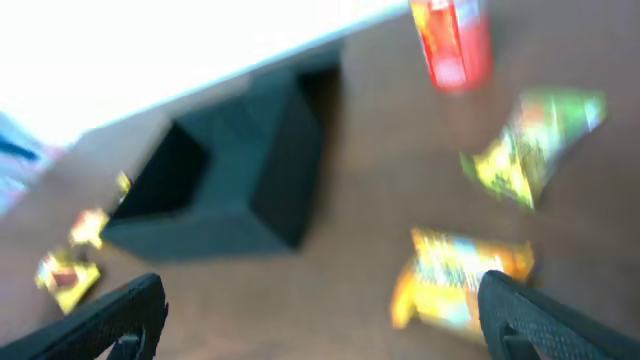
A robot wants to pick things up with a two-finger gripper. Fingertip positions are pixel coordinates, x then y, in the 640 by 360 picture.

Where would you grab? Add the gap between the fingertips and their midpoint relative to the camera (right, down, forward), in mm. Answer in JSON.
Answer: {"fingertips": [[497, 141], [580, 159]], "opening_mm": 58, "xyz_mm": [171, -22, 251]}

